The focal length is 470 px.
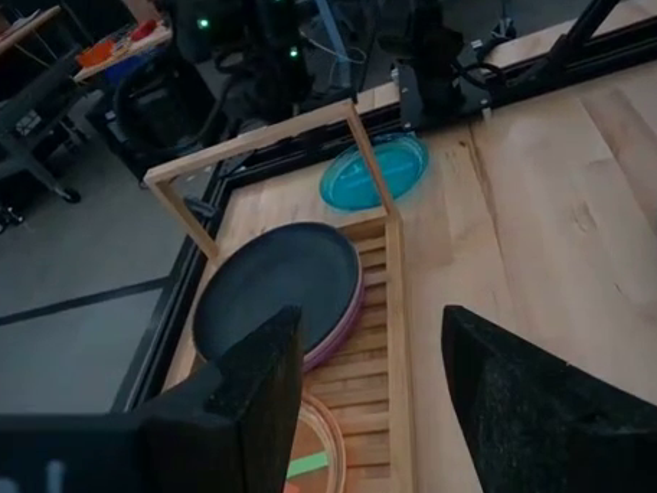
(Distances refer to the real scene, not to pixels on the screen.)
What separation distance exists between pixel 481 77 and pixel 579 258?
1.145 ft

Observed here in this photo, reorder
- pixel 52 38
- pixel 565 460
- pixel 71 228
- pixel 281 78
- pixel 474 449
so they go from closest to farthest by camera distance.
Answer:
pixel 565 460 < pixel 474 449 < pixel 281 78 < pixel 71 228 < pixel 52 38

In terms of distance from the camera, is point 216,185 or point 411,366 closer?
point 411,366

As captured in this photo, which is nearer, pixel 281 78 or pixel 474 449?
pixel 474 449

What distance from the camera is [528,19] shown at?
243.3 centimetres

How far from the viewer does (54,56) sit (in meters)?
3.928

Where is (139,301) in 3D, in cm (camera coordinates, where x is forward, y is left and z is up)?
(237.1, 95.7, -28.1)

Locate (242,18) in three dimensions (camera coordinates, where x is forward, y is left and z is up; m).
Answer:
(0.482, 0.088, 0.235)

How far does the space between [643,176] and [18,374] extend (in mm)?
2756

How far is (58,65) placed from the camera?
365.8 centimetres

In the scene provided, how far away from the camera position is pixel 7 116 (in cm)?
343.8

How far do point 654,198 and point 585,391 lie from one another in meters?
0.471

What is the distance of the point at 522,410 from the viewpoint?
0.229ft

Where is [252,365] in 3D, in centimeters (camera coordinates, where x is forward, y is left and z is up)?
(7.5, 1.2, -1.9)

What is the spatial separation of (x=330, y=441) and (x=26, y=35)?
4.473m

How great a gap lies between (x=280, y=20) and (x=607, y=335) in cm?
43.1

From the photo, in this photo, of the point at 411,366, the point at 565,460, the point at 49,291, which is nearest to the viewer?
the point at 565,460

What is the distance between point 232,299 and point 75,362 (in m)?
2.071

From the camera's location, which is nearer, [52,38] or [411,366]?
[411,366]

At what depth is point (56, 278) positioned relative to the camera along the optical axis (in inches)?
114.18

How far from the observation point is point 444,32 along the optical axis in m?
0.603

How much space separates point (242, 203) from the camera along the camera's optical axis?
0.745 metres

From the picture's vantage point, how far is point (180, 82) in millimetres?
3102
